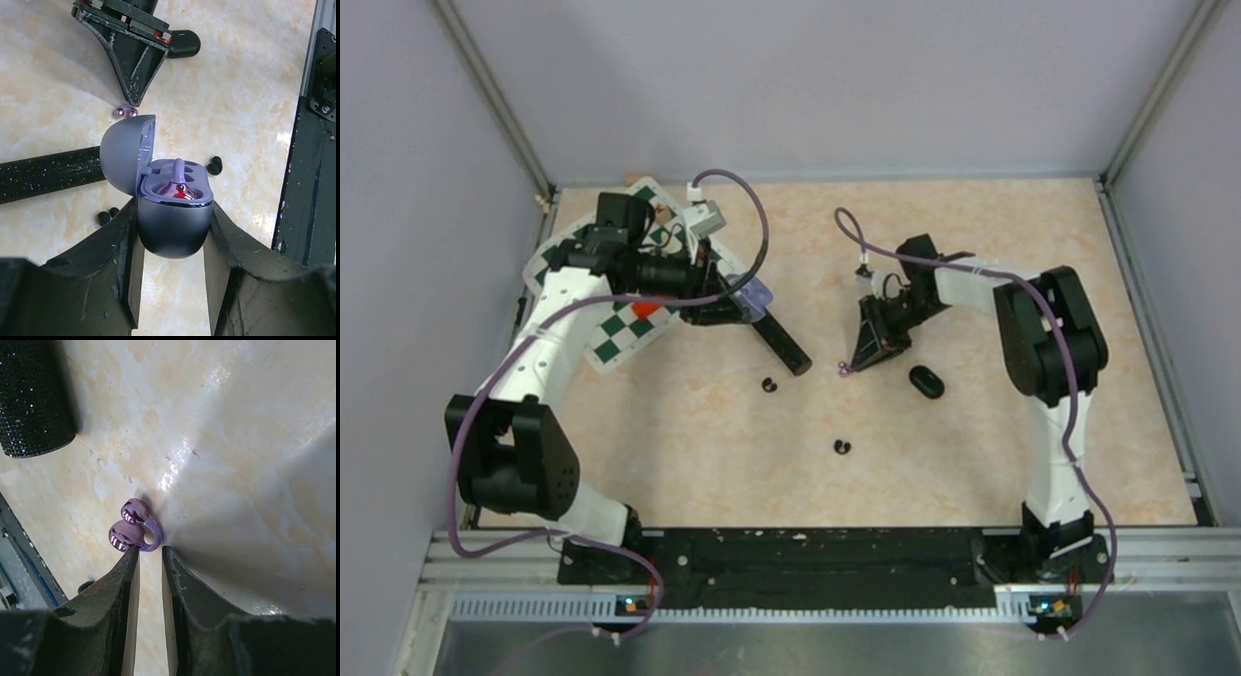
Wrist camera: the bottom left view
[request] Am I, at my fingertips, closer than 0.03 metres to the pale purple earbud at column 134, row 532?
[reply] Yes.
